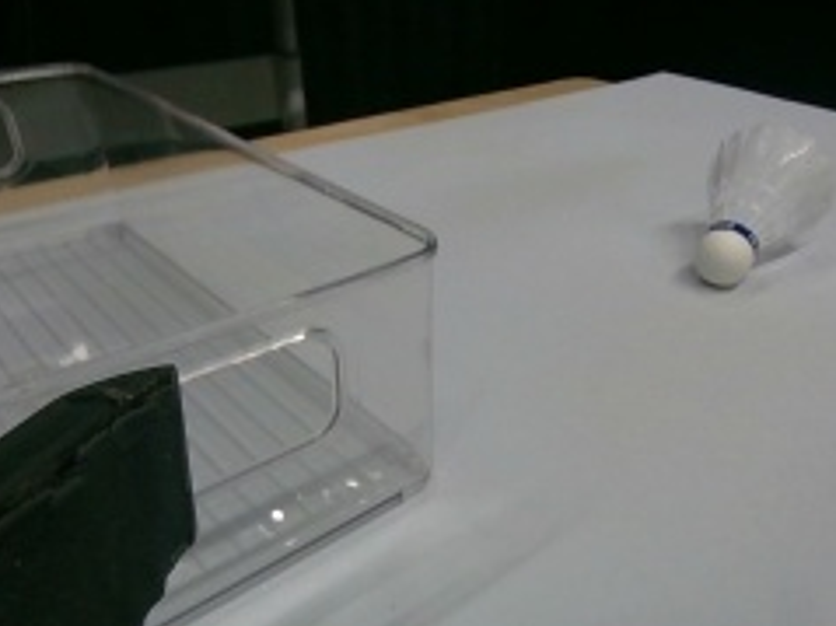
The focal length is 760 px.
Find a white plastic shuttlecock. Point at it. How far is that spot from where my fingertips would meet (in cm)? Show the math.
Where the fingertips would meet: pixel (561, 384), depth ~ 11.2 cm
White plastic shuttlecock: pixel (774, 169), depth ~ 35.5 cm
Ahead = object depth - fingertip depth = 35.5 - 11.2 = 24.3 cm
Right of the fingertips ~ 12.2 cm
Down from the fingertips ~ -9.7 cm
Total distance = sqrt(ahead**2 + right**2 + down**2) = sqrt(24.3**2 + 12.2**2 + (-9.7)**2) = 28.9 cm
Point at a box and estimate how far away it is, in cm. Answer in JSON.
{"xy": [26, 239], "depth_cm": 36.3}
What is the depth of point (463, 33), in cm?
127.1
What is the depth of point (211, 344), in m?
0.156
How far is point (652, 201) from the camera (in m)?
0.442
